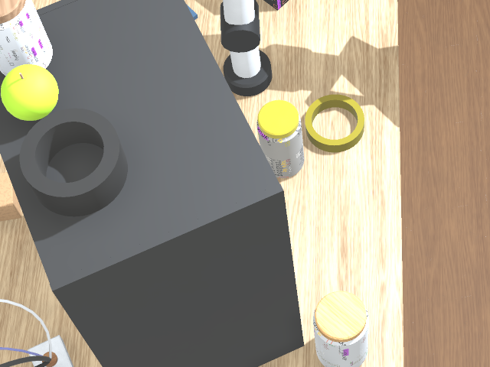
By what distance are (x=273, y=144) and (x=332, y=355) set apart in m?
0.340

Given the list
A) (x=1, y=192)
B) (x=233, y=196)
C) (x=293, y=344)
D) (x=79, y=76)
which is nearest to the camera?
(x=233, y=196)

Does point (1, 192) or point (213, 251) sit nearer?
point (213, 251)

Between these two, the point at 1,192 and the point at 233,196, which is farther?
the point at 1,192

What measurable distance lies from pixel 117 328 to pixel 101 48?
33.6cm

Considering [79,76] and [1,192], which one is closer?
[79,76]

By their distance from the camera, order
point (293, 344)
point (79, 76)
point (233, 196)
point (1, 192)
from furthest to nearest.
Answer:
1. point (1, 192)
2. point (293, 344)
3. point (79, 76)
4. point (233, 196)

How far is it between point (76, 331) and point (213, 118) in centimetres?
59.0

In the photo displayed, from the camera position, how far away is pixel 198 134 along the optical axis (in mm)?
1243

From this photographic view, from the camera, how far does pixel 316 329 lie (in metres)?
1.535

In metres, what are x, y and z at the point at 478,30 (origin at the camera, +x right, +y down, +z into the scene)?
(0.574, -0.375, 2.697)

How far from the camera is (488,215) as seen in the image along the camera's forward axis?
246.9 centimetres

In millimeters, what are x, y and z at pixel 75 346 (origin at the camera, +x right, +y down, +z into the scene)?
(-261, 252, 1693)

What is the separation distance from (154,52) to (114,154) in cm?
17.3

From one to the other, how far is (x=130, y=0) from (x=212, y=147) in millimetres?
234

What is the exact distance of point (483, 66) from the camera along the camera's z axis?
2649 millimetres

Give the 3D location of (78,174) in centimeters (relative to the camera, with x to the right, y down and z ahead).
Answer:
(-18.7, -1.0, 123.3)

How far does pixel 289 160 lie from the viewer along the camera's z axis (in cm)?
174.1

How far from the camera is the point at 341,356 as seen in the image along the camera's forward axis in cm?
156.4

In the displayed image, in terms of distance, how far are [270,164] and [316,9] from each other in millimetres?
344

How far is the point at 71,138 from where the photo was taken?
4.068ft

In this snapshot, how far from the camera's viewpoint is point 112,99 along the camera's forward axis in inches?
50.20

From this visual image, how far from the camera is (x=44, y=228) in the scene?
1.206m
